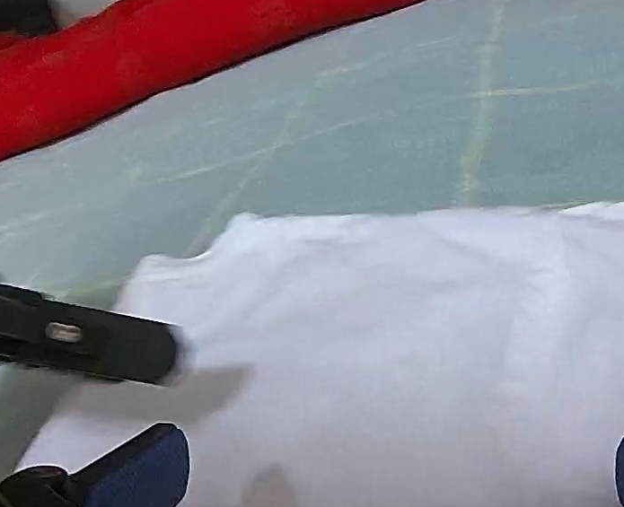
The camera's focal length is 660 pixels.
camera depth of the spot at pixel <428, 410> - 20.9cm
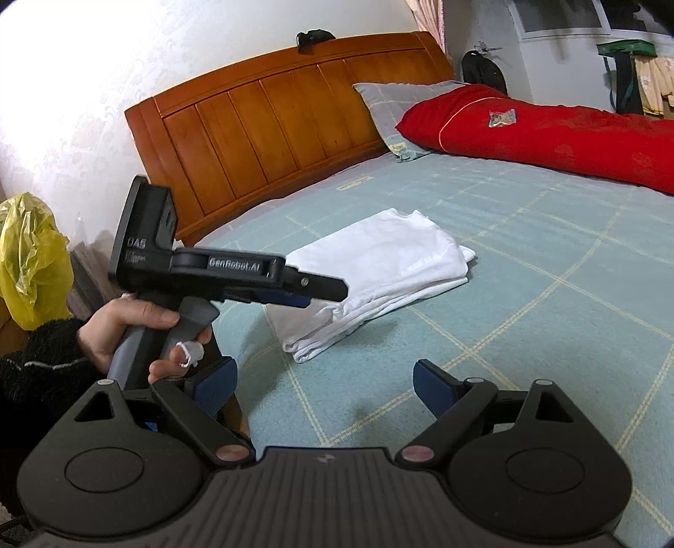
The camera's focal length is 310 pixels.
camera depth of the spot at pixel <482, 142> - 69.3cm
